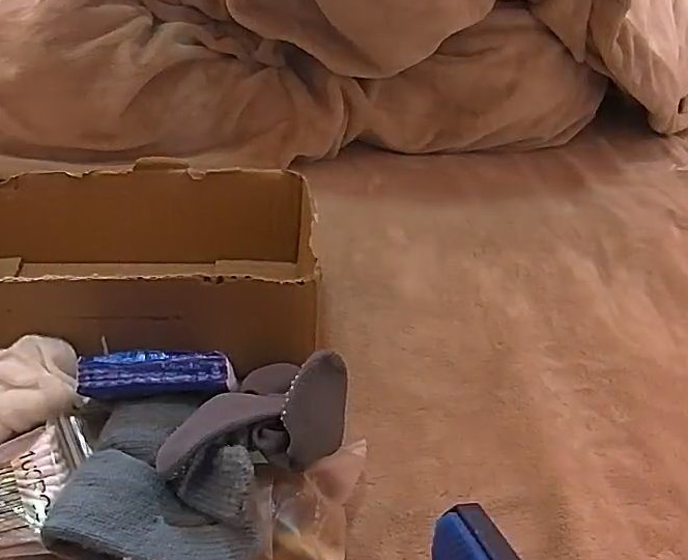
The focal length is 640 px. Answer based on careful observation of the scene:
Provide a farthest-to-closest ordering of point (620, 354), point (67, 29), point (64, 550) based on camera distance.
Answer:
point (67, 29) > point (620, 354) > point (64, 550)

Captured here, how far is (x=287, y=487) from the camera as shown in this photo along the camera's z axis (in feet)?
0.79

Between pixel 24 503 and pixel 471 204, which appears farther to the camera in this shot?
pixel 471 204

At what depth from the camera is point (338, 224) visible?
0.48m

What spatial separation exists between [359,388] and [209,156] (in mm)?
283

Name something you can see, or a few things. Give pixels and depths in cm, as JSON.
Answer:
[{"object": "open box", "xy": [104, 286], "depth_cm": 28.7}, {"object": "blue knitted sock", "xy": [135, 508], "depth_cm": 23.1}, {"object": "heaped duvet", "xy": [217, 17], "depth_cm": 53.0}, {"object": "tan bed", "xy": [527, 329], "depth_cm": 39.4}]

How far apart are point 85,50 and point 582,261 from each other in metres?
0.43

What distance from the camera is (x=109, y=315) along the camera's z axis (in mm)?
298

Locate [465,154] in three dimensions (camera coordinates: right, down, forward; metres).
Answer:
(0.121, -0.122, 0.611)

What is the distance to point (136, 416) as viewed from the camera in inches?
10.63

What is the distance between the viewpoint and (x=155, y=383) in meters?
0.28

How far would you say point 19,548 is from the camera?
0.23 m

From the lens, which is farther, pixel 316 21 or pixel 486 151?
pixel 486 151

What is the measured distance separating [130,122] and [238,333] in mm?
281

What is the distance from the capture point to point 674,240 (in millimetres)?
508

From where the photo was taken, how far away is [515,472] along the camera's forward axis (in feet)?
1.00

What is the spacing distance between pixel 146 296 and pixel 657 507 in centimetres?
28.2

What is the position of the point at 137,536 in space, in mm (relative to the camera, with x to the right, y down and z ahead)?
(-77, 98, 221)
